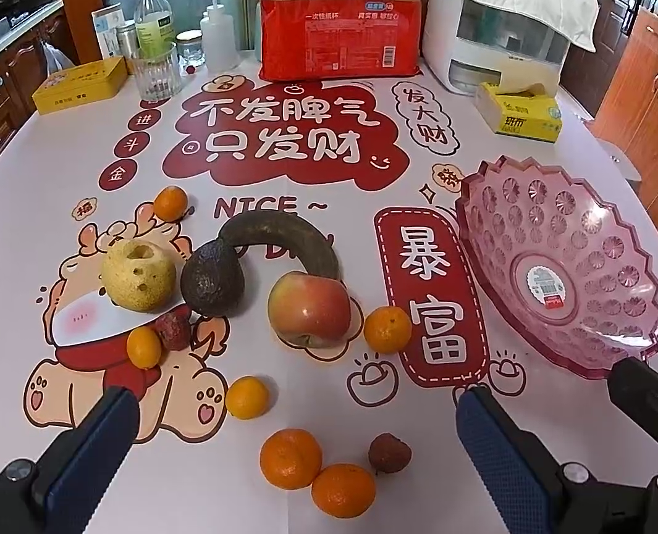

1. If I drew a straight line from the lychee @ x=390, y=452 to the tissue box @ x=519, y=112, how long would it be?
54.0 cm
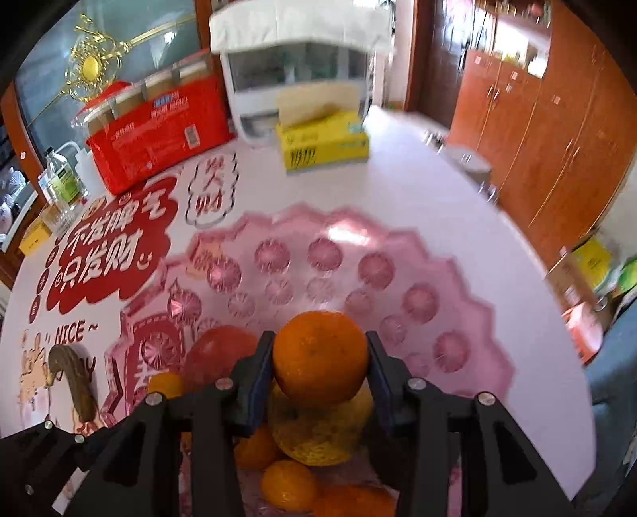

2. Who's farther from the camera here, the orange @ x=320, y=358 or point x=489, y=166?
point x=489, y=166
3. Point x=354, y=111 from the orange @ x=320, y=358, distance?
36.6 cm
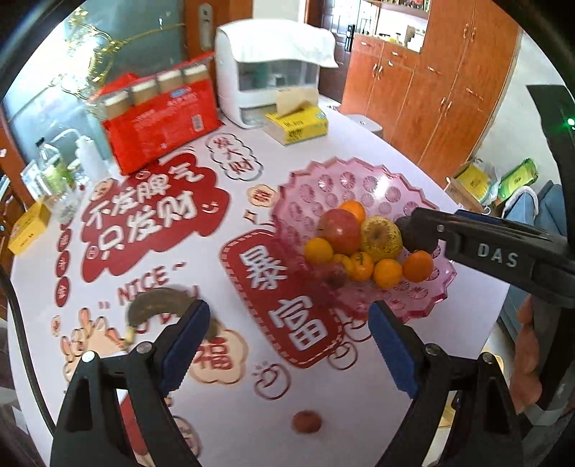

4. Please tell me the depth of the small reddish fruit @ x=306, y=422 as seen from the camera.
17.8 cm
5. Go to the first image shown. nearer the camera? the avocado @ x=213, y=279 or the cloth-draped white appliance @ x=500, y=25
the avocado
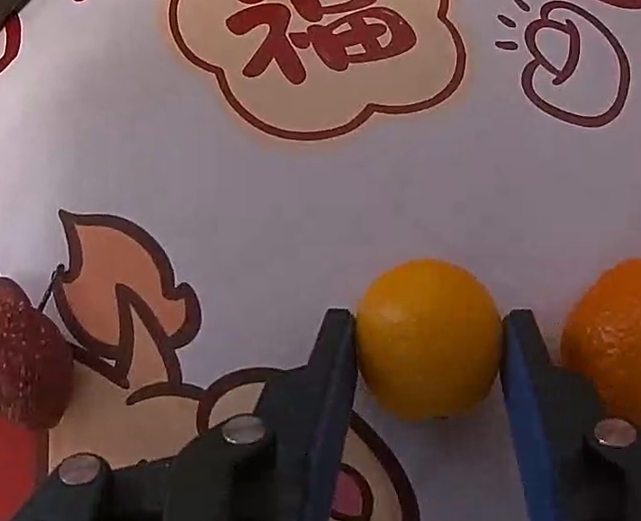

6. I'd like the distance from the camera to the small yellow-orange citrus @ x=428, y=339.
10.6 cm
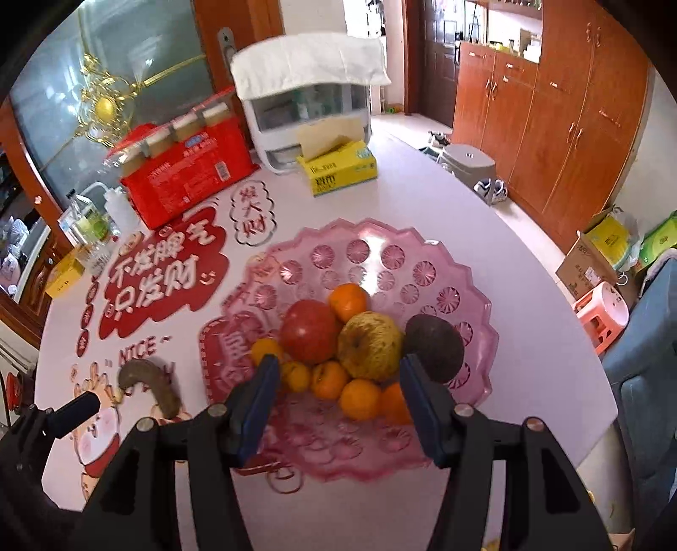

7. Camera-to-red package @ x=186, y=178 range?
44.0 cm
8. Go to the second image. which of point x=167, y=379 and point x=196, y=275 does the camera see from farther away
point x=196, y=275
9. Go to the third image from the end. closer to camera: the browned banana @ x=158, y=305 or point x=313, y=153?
the browned banana @ x=158, y=305
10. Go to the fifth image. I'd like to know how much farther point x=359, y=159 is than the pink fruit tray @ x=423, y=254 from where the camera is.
14.1 cm
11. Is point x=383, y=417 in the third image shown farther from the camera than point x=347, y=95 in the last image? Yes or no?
no
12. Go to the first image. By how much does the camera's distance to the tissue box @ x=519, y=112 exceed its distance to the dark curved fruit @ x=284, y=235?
15.8 cm
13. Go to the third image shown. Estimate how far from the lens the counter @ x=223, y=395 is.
20.9 cm
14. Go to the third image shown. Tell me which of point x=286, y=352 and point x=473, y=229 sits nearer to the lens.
point x=473, y=229
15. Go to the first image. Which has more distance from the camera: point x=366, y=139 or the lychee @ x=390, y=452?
point x=366, y=139
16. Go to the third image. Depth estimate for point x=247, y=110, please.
46.8 cm
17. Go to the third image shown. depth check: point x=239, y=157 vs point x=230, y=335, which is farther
point x=239, y=157
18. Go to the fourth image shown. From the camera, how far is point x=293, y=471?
7.9 cm
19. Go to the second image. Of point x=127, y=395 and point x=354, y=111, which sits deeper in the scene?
point x=354, y=111
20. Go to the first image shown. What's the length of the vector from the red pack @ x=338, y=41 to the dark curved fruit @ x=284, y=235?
39.3 cm
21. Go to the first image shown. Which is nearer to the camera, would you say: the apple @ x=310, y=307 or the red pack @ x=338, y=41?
the apple
